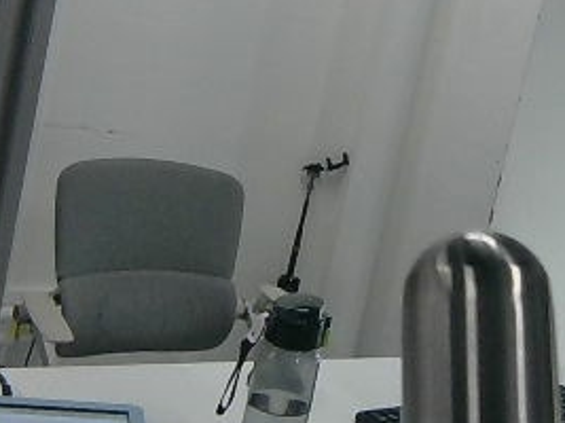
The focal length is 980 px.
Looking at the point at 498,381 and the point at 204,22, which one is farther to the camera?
the point at 204,22

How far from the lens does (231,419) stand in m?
1.315

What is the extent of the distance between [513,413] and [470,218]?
7.997 ft

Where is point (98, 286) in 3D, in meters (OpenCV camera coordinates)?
(-0.392, 0.159, 2.223)

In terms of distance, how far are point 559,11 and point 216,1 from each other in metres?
0.960

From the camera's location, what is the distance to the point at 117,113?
2.735 meters

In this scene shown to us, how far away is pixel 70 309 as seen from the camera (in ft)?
7.159

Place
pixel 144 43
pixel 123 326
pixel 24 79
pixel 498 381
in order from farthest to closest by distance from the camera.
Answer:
pixel 144 43 > pixel 123 326 > pixel 24 79 > pixel 498 381

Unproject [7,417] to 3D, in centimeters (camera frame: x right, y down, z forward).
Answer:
(-30.0, 22.6, 116.4)

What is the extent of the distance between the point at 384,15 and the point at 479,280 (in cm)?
275.3

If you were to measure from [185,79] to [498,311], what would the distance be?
2711 millimetres

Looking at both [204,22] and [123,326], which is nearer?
[123,326]

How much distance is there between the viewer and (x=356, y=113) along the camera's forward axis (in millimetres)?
2910

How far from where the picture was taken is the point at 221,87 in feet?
9.333

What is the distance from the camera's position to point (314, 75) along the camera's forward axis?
2966 mm

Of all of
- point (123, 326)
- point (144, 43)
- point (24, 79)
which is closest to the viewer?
point (24, 79)

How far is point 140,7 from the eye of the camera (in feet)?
8.800

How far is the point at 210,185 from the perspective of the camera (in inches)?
92.18

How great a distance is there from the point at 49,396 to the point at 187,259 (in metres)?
1.052

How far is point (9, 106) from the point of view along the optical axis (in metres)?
0.530

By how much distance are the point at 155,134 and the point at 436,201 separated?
0.804 m

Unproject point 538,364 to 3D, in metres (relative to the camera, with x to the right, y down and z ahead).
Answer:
(0.033, 0.020, 0.126)

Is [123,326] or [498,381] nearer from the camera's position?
[498,381]
